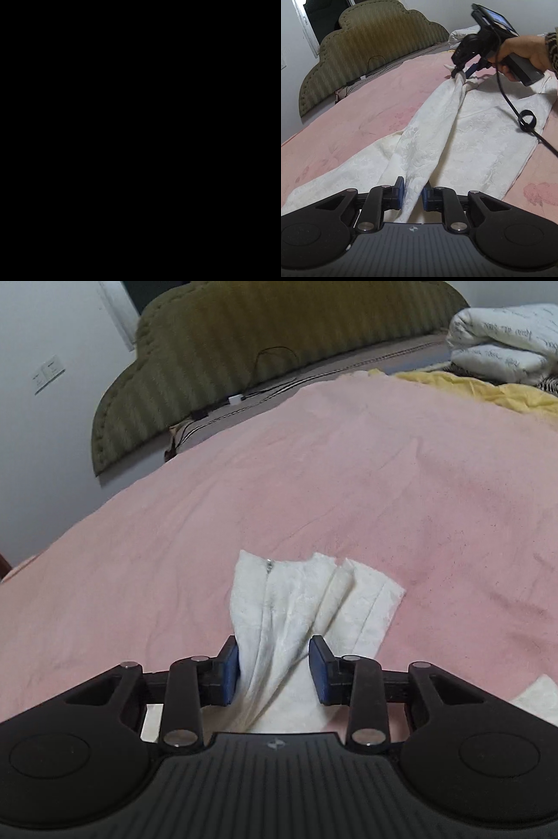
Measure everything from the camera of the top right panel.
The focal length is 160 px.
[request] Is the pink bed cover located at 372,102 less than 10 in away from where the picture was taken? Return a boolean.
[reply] false
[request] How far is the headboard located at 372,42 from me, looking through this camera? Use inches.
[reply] It's 52.7 in away.
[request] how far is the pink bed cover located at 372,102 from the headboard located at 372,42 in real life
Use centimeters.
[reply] About 133.2 cm apart.
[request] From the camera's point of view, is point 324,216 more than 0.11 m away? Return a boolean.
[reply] false
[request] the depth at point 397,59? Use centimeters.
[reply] It's 157.0 cm away.
